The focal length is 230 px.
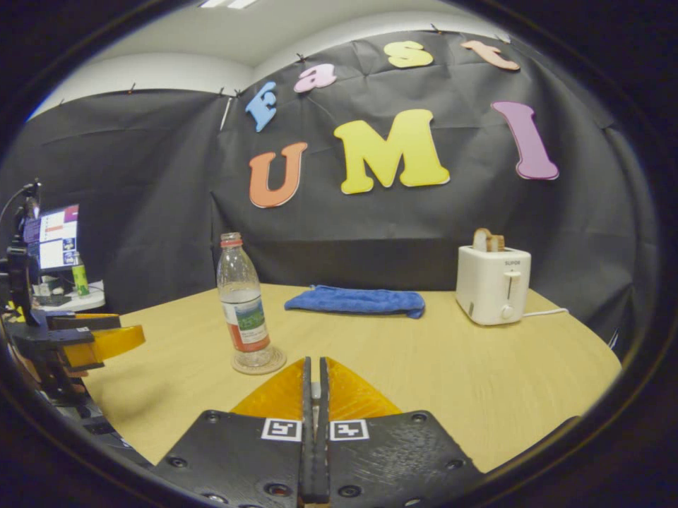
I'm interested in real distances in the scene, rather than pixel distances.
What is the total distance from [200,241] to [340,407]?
4.222 feet

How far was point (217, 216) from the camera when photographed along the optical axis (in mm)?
1106

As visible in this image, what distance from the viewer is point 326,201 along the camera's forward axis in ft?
2.56

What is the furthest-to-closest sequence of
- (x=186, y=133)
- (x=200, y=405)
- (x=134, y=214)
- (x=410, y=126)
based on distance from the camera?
(x=186, y=133) > (x=134, y=214) > (x=410, y=126) > (x=200, y=405)

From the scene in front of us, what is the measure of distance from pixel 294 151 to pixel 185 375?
0.94 meters

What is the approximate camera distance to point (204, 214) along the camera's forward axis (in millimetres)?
1115

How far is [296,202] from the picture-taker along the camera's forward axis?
84.4 centimetres

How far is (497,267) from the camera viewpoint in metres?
0.35

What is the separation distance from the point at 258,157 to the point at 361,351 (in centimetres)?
103.7

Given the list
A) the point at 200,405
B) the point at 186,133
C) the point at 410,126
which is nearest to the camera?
the point at 200,405

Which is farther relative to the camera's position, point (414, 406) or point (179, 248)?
point (179, 248)

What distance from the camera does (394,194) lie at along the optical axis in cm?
66.1

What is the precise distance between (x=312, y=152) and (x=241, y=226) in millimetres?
517

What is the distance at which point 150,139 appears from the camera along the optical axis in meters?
0.76

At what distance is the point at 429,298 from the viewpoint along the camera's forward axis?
1.965 ft

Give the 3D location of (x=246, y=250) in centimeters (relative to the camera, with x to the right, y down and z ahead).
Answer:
(-42.8, -2.3, 99.0)

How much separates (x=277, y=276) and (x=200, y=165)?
37.15 inches

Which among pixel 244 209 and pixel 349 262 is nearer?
pixel 349 262

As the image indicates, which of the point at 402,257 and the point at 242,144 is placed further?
the point at 242,144

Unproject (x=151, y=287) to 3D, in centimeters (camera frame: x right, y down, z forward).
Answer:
(-93.4, 18.5, 82.7)

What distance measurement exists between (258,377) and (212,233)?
44.02 inches

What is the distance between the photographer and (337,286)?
77.2 cm

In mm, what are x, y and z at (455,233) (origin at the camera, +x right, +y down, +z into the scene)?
(330, -68, 577)
